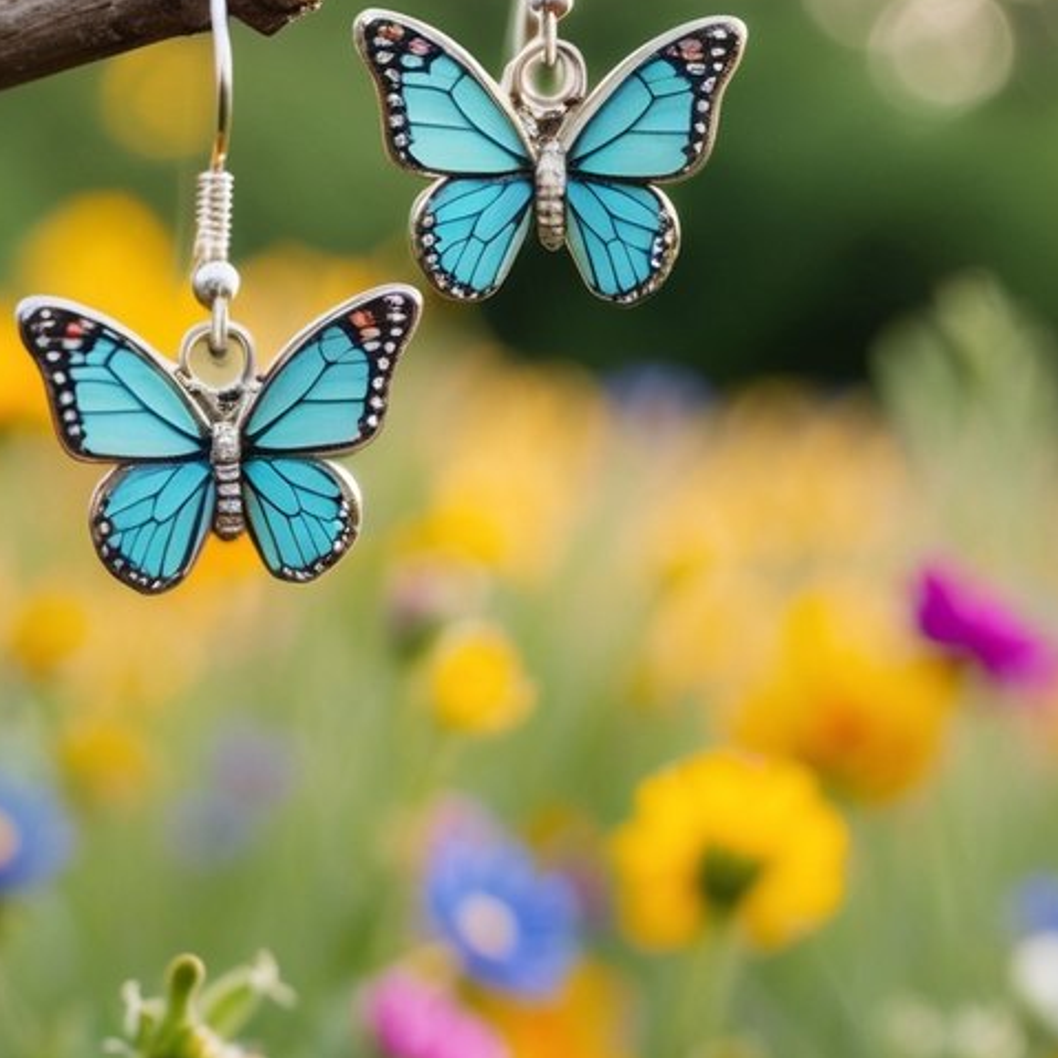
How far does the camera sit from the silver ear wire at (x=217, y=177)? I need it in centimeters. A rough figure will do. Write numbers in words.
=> sixteen centimetres
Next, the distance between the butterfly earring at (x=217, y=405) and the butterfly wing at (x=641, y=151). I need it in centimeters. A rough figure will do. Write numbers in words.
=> three centimetres
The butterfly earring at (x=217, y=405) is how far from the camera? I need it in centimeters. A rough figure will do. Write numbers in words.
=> sixteen centimetres
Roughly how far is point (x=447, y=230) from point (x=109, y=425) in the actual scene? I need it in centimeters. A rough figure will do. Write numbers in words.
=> two centimetres
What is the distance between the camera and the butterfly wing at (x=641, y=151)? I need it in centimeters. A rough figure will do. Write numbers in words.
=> sixteen centimetres
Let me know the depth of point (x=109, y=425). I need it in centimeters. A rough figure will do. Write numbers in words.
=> sixteen centimetres
